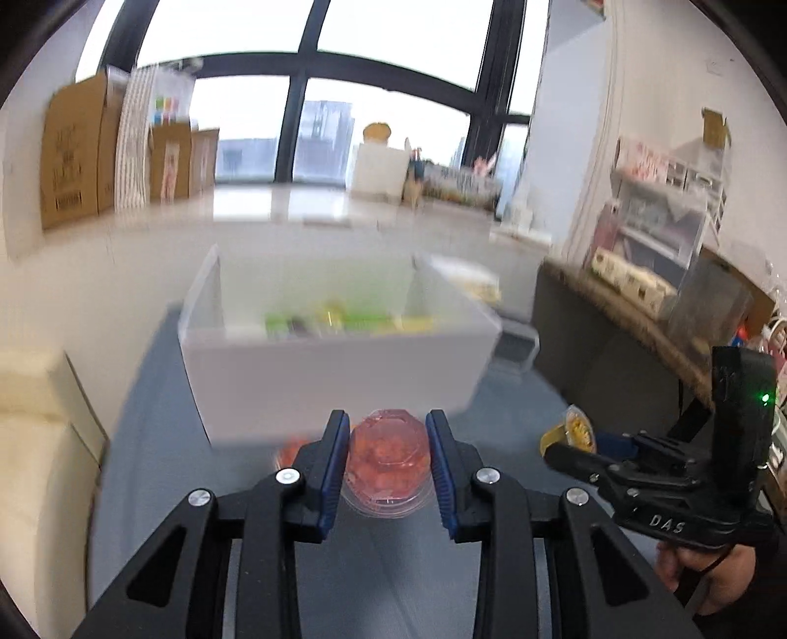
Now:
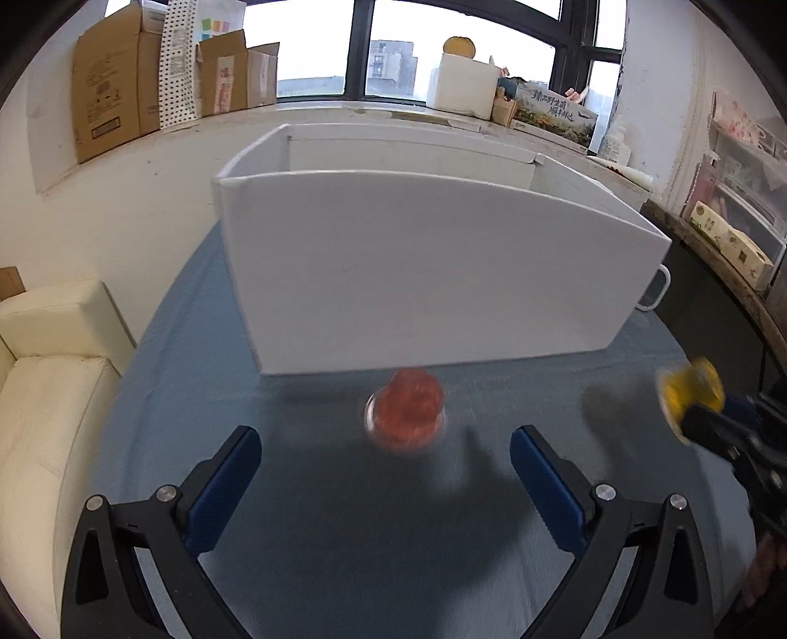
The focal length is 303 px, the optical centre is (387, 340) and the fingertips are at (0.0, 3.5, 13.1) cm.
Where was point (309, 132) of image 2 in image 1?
[234, 258]
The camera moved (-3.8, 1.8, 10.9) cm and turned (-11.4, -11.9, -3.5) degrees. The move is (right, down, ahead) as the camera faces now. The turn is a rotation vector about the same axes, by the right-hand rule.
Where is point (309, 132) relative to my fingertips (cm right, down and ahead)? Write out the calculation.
In image 1: (234, 258)
Lens distortion: too large to triangulate
Depth by eye ≈ 23.6 cm
Right of the camera ≈ -7.6 cm
Down from the camera ≈ -20.1 cm
From the fingertips = (right, down, depth) − fingertips = (-7.6, -20.1, 23.6) − (0.0, 3.5, 13.1) = (-7.6, -23.6, 10.5) cm
Would closing now pinch that exact spot? no
